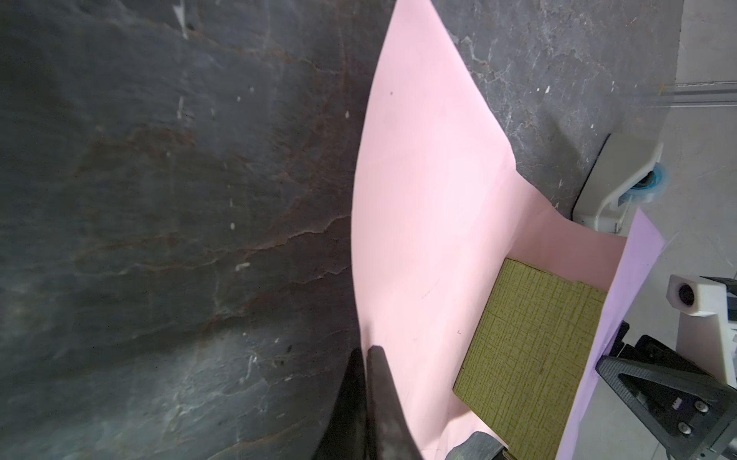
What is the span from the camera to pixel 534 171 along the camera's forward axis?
218 mm

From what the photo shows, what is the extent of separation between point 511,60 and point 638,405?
0.283 meters

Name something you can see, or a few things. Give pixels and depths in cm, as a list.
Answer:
- gift box (526,358): 19.9 cm

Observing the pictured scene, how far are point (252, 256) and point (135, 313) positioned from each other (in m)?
0.034

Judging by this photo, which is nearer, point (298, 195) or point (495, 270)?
point (298, 195)

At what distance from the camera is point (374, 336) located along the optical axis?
0.145m

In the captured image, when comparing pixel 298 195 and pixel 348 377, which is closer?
pixel 348 377

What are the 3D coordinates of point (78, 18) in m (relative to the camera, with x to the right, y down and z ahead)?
(-0.063, -0.040, 0.055)

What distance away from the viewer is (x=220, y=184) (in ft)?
0.262

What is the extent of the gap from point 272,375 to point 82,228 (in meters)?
0.082

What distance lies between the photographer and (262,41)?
0.252 feet

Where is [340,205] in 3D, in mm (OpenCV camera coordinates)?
(-12, -5, 109)

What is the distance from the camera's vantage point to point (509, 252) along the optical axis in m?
0.228

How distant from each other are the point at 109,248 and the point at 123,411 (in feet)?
0.168

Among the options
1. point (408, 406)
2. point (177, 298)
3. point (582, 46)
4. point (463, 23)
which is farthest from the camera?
point (582, 46)

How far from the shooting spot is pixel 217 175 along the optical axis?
0.079m

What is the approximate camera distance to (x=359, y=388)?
7.2 cm

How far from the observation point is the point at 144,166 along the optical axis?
0.224 ft
